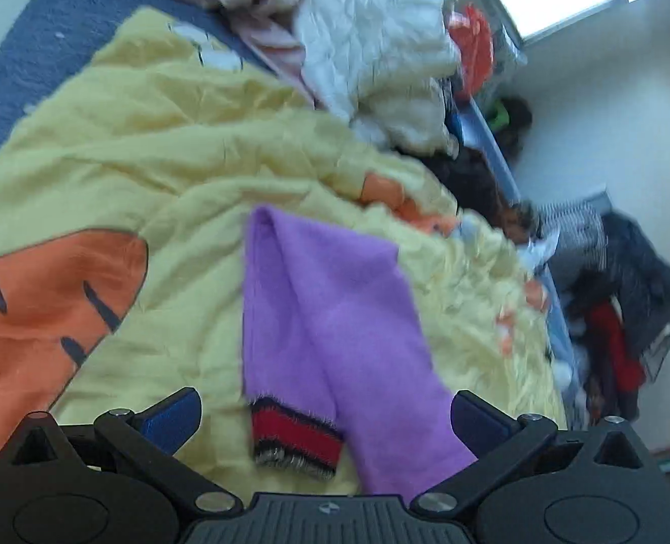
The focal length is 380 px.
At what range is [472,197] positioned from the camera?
1.996ft

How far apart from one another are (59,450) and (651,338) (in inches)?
84.47

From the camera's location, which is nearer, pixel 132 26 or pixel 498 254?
pixel 132 26

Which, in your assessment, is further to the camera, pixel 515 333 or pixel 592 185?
pixel 592 185

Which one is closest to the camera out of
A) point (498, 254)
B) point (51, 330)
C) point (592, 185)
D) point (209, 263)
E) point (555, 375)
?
point (51, 330)

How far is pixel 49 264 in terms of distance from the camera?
0.467ft

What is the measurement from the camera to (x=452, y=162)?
602mm

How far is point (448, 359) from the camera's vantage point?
1.214 ft

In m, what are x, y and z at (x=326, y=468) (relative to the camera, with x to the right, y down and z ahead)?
(-0.005, 0.115, 0.202)

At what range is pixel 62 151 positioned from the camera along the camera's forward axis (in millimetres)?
162

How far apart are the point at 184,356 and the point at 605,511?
18.7 centimetres

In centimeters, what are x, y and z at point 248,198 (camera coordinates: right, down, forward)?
(-5.9, -5.1, 25.3)

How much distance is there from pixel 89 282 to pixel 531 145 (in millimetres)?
2951

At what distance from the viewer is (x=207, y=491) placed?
5.9cm

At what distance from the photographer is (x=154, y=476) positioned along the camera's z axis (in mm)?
61

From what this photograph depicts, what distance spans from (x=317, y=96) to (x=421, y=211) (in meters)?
0.182

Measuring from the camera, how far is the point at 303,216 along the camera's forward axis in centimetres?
29.3

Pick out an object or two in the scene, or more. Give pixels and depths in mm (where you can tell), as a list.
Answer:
- red-and-black cuff [297,438]
- cream padded jacket [378,50]: 379 mm
